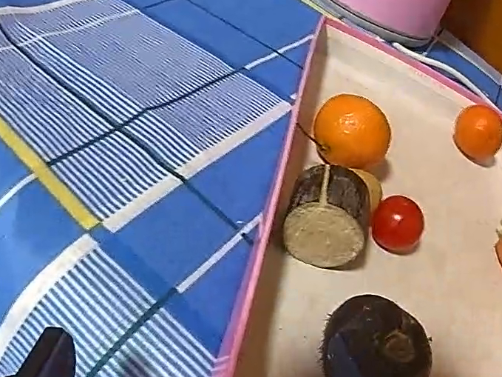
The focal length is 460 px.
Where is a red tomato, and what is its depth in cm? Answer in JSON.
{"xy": [398, 223], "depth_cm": 19.7}
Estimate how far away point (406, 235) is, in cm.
19.8
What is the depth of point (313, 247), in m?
0.184
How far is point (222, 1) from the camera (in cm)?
35.0
